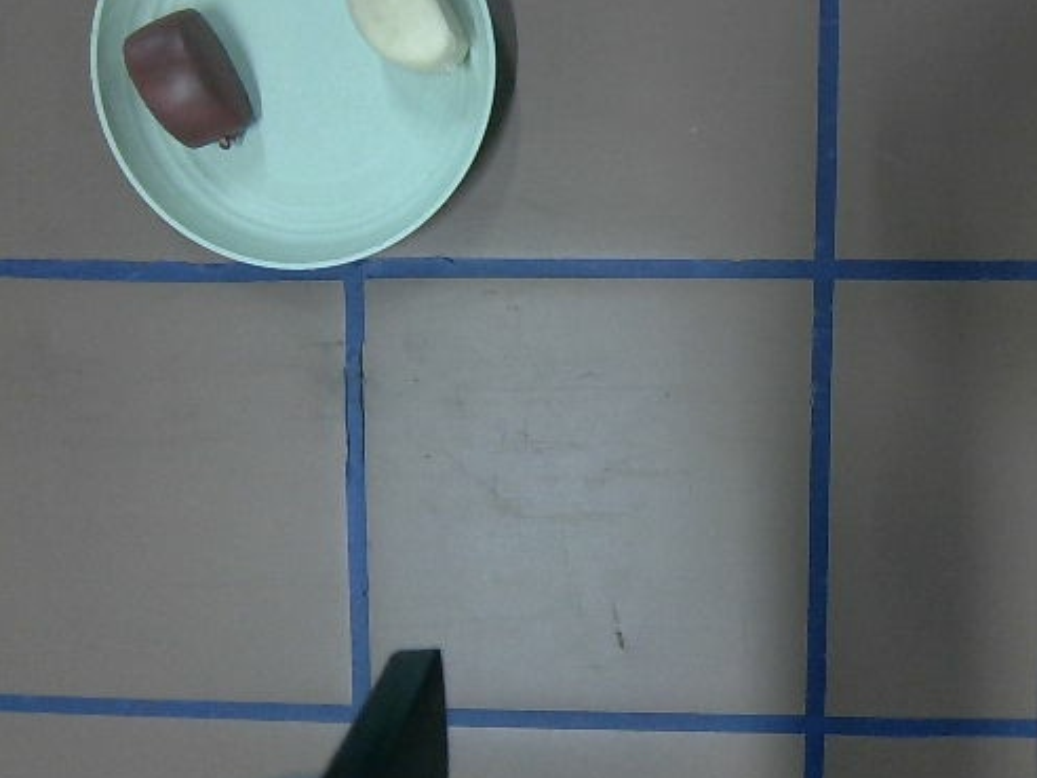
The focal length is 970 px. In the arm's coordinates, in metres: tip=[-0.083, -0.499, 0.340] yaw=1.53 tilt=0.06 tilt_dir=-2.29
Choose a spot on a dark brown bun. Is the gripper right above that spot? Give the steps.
Dark brown bun: pixel (186, 76)
Spot straight below the gripper: (718, 387)
Error right in the picture ~ -0.247 m
Error up in the picture ~ 0.153 m
Picture right, in the arm's axes = (cos(yaw), sin(yaw)) = (cos(1.53), sin(1.53)) = (0.041, 0.999)
Picture up, in the arm's axes = (-sin(yaw), cos(yaw)) = (-0.999, 0.041)
Move = error right * picture right + error up * picture up = -0.247 * (0.041, 0.999) + 0.153 * (-0.999, 0.041) = (-0.163, -0.240) m
New position = tip + move = (-0.083, -0.499) + (-0.163, -0.240) = (-0.246, -0.739) m
Length of the move = sqrt((-0.163)**2 + (-0.240)**2) = 0.290 m
Lined up (within 0.02 m)? 0.290 >= 0.02, so no
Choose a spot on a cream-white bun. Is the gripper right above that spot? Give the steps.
Cream-white bun: pixel (409, 1)
Spot straight below the gripper: (718, 387)
Error right in the picture ~ -0.141 m
Error up in the picture ~ 0.185 m
Picture right, in the arm's axes = (cos(yaw), sin(yaw)) = (cos(1.53), sin(1.53)) = (0.041, 0.999)
Picture up, in the arm's axes = (-sin(yaw), cos(yaw)) = (-0.999, 0.041)
Move = error right * picture right + error up * picture up = -0.141 * (0.041, 0.999) + 0.185 * (-0.999, 0.041) = (-0.191, -0.133) m
New position = tip + move = (-0.083, -0.499) + (-0.191, -0.133) = (-0.274, -0.632) m
Length of the move = sqrt((-0.191)**2 + (-0.133)**2) = 0.233 m
Lined up (within 0.02 m)? 0.233 >= 0.02, so no
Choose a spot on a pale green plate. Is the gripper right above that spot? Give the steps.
Pale green plate: pixel (321, 167)
Spot straight below the gripper: (718, 387)
Error right in the picture ~ -0.201 m
Error up in the picture ~ 0.114 m
Picture right, in the arm's axes = (cos(yaw), sin(yaw)) = (cos(1.53), sin(1.53)) = (0.041, 0.999)
Picture up, in the arm's axes = (-sin(yaw), cos(yaw)) = (-0.999, 0.041)
Move = error right * picture right + error up * picture up = -0.201 * (0.041, 0.999) + 0.114 * (-0.999, 0.041) = (-0.122, -0.196) m
New position = tip + move = (-0.083, -0.499) + (-0.122, -0.196) = (-0.205, -0.695) m
Length of the move = sqrt((-0.122)**2 + (-0.196)**2) = 0.231 m
Lined up (within 0.02 m)? 0.231 >= 0.02, so no
